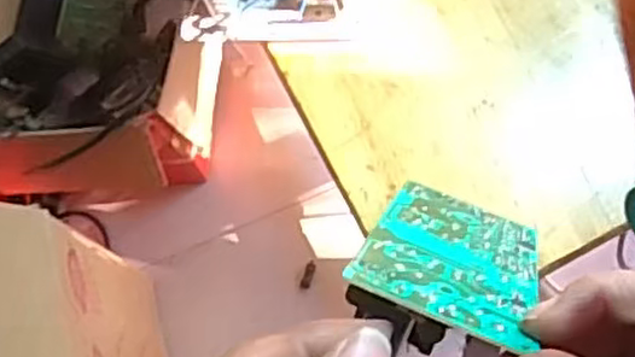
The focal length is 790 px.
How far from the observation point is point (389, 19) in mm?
451

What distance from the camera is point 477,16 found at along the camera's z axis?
17.61 inches

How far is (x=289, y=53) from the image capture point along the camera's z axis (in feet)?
1.50

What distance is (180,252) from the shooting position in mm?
1023

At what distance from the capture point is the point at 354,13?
453mm

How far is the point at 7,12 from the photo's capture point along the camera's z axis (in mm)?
1022

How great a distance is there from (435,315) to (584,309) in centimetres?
5.2

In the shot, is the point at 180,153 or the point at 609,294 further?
the point at 180,153

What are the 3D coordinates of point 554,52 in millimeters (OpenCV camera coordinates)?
(136, -72, 432)

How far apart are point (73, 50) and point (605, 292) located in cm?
93.5

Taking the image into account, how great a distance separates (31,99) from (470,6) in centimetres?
72.3

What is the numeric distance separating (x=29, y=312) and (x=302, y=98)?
0.35 meters

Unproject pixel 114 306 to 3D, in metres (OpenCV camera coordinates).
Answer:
(-0.194, 0.123, 0.825)

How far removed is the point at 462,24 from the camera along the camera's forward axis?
0.45 m

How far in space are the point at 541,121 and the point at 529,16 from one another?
6.9 cm

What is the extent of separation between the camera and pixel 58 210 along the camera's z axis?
3.442ft

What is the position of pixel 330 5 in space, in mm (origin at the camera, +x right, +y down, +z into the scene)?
(8, -98, 440)

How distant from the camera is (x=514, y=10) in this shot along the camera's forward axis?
446 millimetres

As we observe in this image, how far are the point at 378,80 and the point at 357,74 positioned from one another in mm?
12
